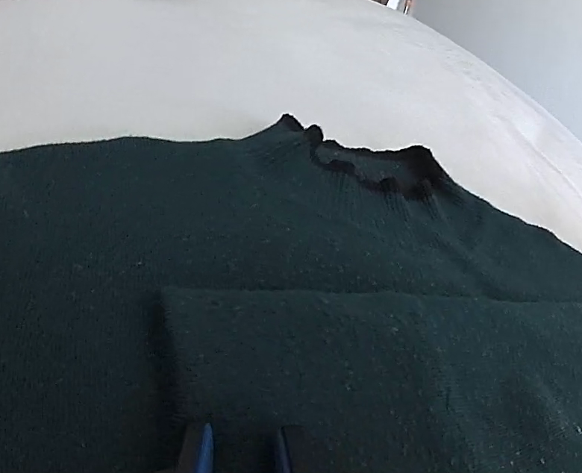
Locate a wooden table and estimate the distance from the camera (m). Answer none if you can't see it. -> none
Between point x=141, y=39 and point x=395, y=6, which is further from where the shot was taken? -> Point x=395, y=6
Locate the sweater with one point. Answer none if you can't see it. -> x=28, y=327
